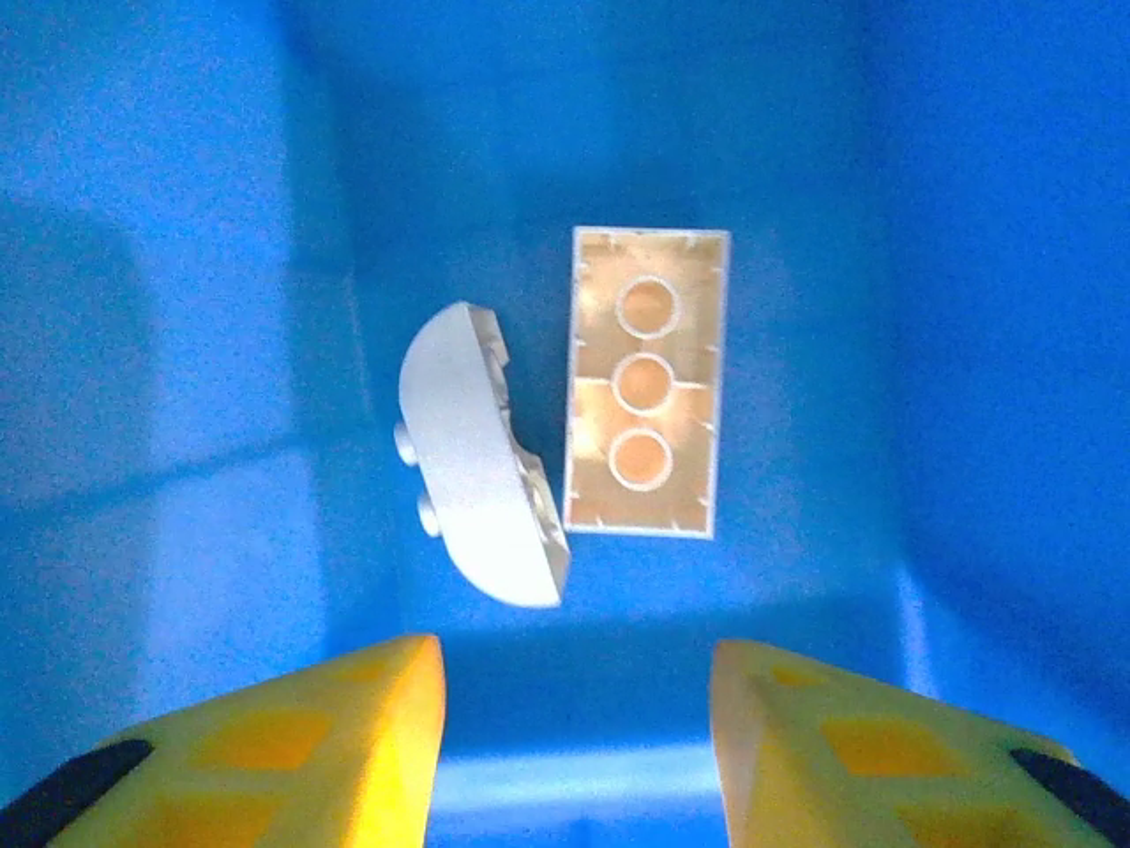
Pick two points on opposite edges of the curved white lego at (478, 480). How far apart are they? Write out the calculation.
True span ≈ 6.1 cm
Edge pixels: (428, 322), (518, 607)
Span in the image = sqrt((518 - 428)^2 + (607 - 322)^2) = 299 px
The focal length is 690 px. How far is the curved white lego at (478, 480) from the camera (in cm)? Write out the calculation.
Depth = focal length * true span / span in the image = 690 * 6.1 / 299 = 14.1 cm
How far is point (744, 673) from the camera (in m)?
0.077
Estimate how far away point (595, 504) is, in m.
0.147
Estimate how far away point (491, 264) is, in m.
0.166
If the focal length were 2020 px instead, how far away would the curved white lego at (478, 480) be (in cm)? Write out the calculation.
Depth = focal length * true span / span in the image = 2020 * 6.1 / 299 = 41.2 cm
